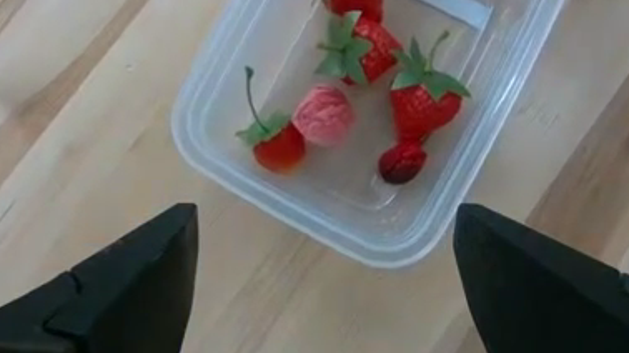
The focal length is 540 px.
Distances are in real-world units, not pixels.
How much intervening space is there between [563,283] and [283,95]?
21.2cm

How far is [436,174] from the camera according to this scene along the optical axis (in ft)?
0.874

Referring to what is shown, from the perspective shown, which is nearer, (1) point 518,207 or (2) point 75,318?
(2) point 75,318

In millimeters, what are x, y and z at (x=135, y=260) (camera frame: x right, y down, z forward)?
(-26, 12, 77)

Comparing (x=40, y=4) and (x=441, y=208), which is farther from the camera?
(x=40, y=4)

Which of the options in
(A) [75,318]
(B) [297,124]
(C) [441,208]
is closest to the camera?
(A) [75,318]

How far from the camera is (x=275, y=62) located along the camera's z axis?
0.275 meters

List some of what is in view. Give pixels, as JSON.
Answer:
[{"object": "clear tupperware", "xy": [385, 50]}]

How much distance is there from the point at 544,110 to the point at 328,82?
0.107 meters

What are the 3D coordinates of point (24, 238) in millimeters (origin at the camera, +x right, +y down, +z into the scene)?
(-151, 32, 275)

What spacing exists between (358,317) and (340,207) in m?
0.053

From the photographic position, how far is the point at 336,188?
26.7 centimetres

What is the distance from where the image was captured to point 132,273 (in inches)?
2.87

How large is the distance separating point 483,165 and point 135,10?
199 millimetres

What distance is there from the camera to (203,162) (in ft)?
0.726

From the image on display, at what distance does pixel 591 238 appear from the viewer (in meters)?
0.261

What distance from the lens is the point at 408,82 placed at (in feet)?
0.785

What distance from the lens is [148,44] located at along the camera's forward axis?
0.281 m
